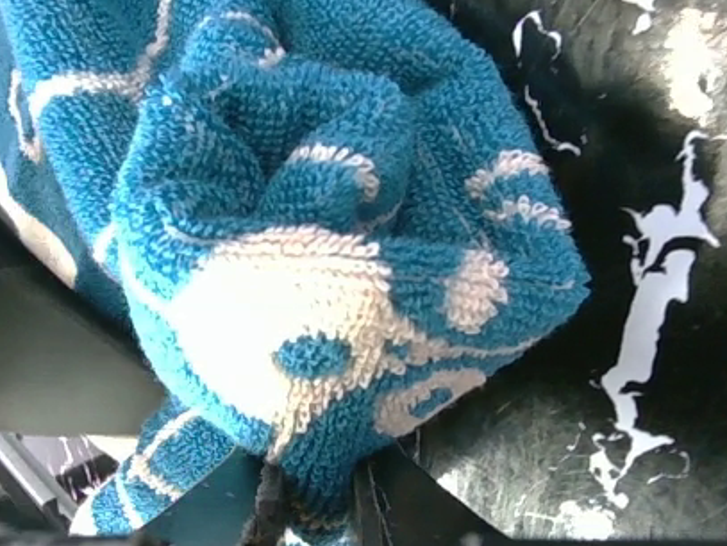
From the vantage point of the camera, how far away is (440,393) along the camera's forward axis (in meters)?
0.102

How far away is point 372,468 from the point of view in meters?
0.101

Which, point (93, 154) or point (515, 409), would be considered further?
point (515, 409)

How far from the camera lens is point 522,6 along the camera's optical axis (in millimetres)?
113

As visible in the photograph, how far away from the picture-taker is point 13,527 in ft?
0.405

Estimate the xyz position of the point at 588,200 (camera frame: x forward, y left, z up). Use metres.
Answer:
(0.114, -0.036, 0.011)

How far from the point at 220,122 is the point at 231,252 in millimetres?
22

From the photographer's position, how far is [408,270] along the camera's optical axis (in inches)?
3.54

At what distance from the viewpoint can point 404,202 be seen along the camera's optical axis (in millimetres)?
107

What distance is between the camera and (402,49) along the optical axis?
0.114 meters

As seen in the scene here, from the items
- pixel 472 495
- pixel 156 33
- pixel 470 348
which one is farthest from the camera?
pixel 472 495

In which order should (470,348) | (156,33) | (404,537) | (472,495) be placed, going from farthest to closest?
(472,495) → (156,33) → (470,348) → (404,537)

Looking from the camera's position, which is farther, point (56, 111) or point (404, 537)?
point (56, 111)

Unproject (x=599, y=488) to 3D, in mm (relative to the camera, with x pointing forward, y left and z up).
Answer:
(127, -43, -39)

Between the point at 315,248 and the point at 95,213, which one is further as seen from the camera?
the point at 95,213

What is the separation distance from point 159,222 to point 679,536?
0.327 feet

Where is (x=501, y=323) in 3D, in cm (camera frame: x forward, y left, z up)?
(9.7, -1.9, -0.7)

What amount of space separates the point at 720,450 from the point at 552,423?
0.097 ft

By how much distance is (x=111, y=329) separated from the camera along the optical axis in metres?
0.175

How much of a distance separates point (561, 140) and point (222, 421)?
69mm

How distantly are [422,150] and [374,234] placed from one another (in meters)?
0.019

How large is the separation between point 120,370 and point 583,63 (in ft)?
0.425

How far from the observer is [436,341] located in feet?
0.308
